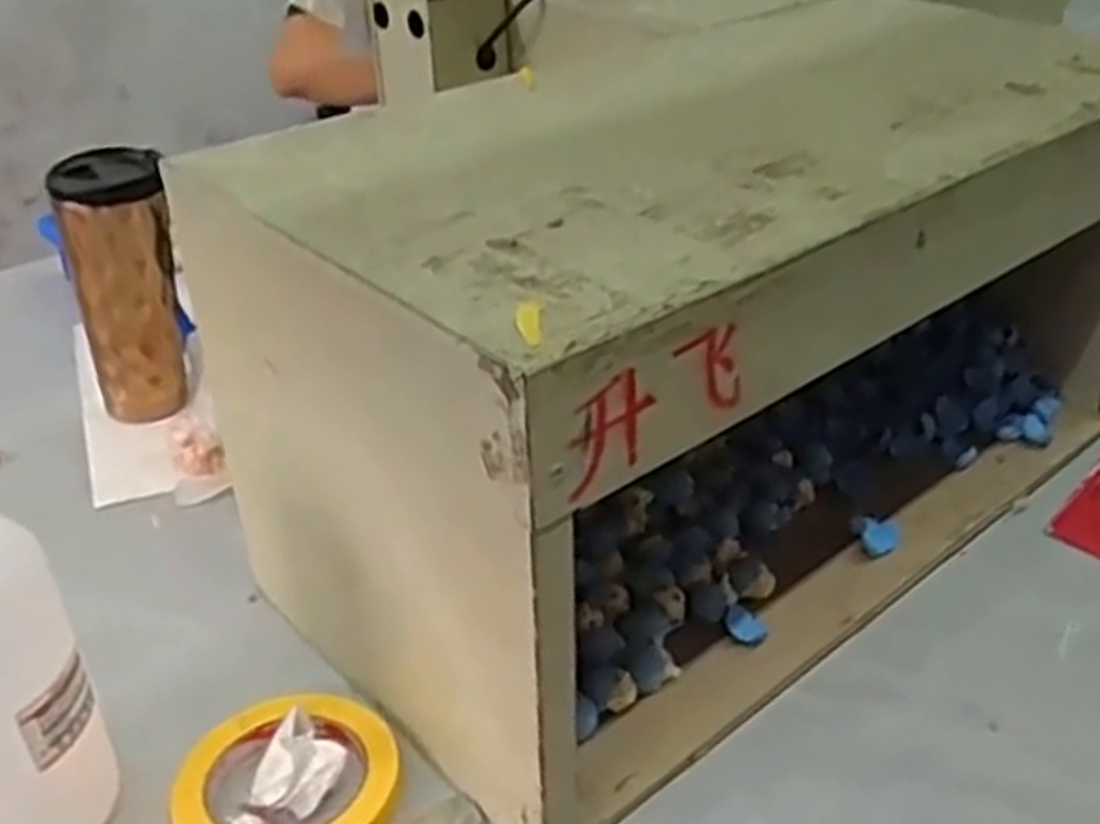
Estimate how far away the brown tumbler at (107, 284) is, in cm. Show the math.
Edges: (98, 147), (147, 423)
Real span ≈ 20.6 cm
Span in the image = √((147 − 98)² + (423 − 147)²) = 280 px
Focal length ≈ 1110 px
Depth = focal length × real span / span in the image = 1110 × 20.6 / 280 = 81.7 cm
